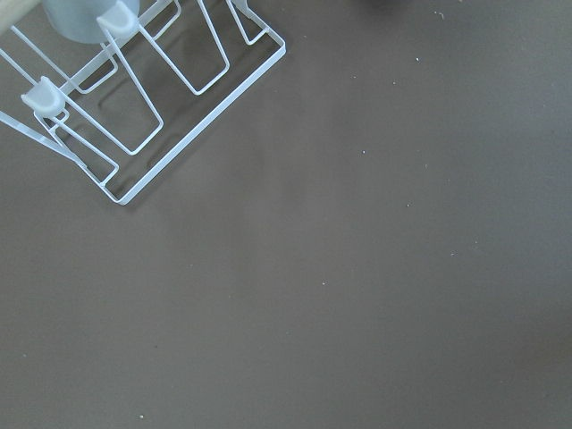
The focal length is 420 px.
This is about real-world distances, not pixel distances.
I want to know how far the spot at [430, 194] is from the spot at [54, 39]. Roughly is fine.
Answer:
41 cm.
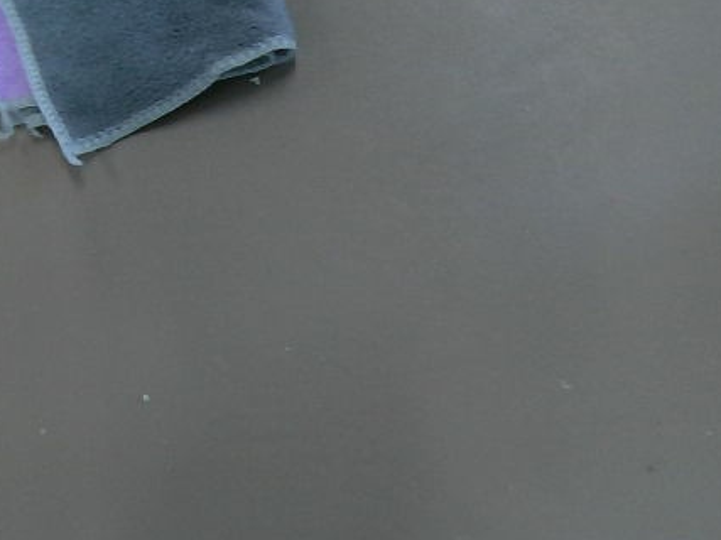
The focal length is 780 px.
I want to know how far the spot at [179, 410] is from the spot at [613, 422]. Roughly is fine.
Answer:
17 cm.
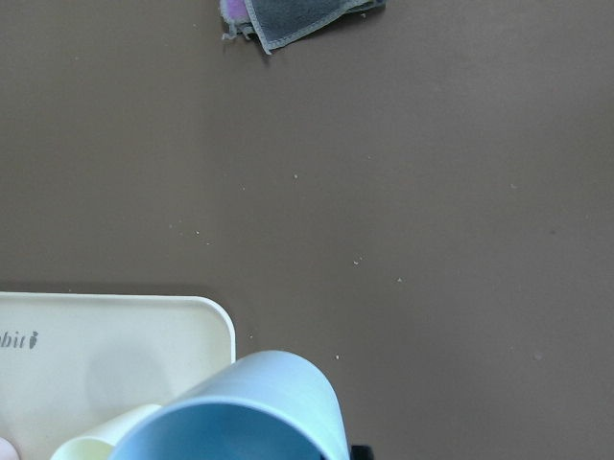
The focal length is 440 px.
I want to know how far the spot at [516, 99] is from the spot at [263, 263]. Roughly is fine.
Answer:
23 cm.
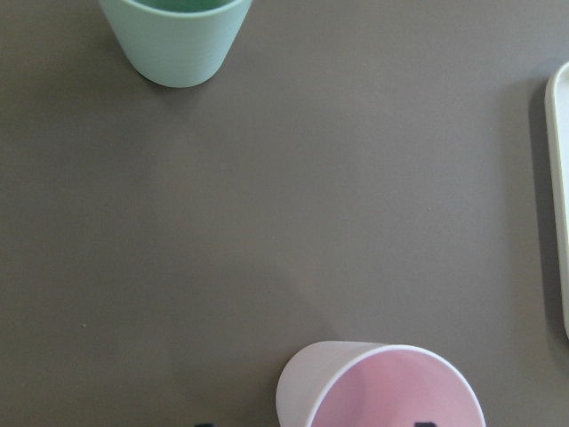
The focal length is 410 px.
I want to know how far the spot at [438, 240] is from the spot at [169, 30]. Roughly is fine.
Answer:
20 cm.
